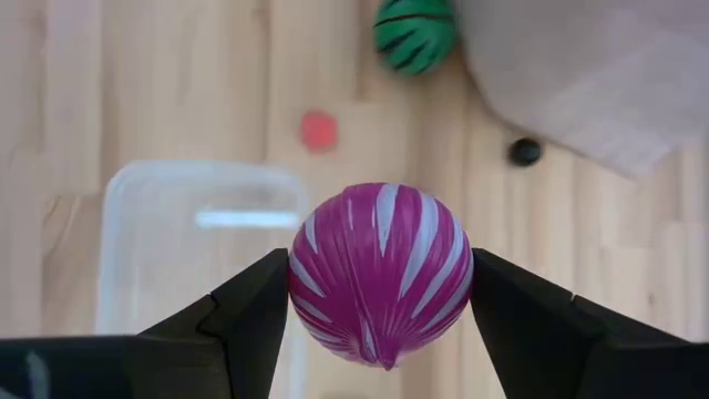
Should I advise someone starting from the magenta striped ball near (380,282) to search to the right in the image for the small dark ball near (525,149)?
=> Yes
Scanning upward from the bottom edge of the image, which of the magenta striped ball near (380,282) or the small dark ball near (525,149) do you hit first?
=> The magenta striped ball
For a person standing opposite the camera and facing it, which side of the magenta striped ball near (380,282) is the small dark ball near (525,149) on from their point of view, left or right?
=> Left
